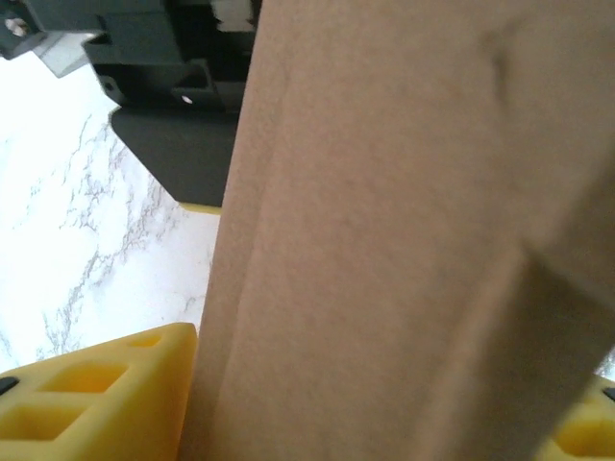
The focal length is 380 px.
does the camera sit more than 9.4 inches from the surface at (168,169) No.
Tell me the distance between the camera and the surface at (467,342). 1.8 inches.
Tell me which of the surface at (426,50) and the surface at (159,398) sits nearer to the lens. The surface at (426,50).
Less than 9 inches between the lens and the surface at (66,303)? No.
Depth reading at the surface at (86,388)? 2.9 inches.
1 inch — is the surface at (601,403) closer than that to the camera? No.
Please give distance of the surface at (66,303) from the surface at (86,388). 14.5 inches.
